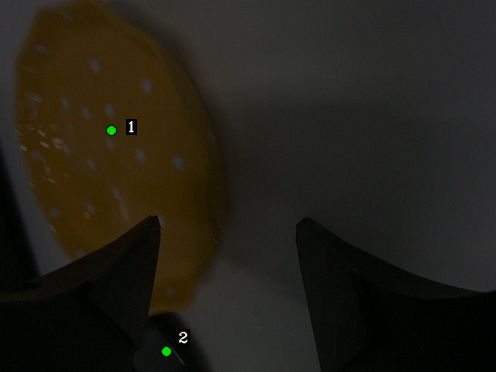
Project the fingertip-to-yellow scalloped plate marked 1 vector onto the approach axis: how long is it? 6.8 cm from the fingertips.
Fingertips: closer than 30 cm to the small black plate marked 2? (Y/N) Y
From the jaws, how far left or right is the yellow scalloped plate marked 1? 7.0 cm to the left.
